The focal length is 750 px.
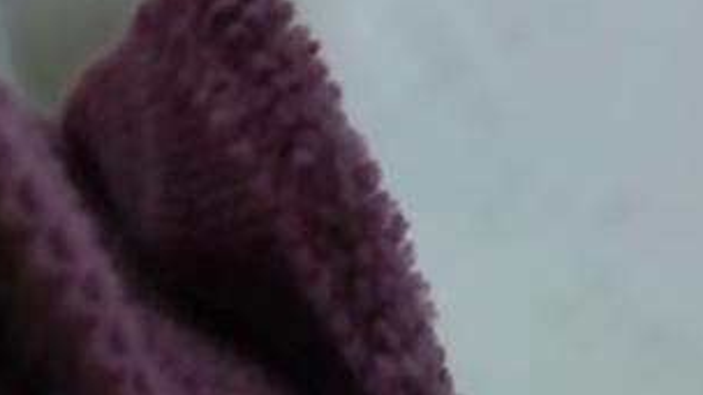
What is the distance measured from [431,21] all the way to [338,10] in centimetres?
2.8

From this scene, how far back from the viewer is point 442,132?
0.806 feet

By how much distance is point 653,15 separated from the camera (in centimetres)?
19.9

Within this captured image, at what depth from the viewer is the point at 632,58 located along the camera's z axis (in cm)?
20.8

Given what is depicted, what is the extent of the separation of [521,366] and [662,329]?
6.9 centimetres

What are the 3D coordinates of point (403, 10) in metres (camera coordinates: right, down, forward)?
(0.015, -0.053, 0.220)

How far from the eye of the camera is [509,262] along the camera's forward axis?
0.919 feet

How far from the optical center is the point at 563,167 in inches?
9.46

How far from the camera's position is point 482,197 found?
26.1 centimetres

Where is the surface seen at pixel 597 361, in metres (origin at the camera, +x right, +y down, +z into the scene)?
(0.104, 0.069, 0.307)

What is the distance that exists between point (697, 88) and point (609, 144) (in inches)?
1.20

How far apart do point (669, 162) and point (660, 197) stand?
0.048 ft

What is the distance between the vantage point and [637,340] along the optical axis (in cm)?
29.1

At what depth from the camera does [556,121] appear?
0.751ft

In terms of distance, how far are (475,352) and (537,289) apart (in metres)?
0.057

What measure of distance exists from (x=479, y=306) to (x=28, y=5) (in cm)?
19.8

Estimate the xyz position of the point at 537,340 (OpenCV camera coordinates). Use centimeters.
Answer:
(7.9, 6.1, 31.1)

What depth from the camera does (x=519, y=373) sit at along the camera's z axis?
0.332 metres
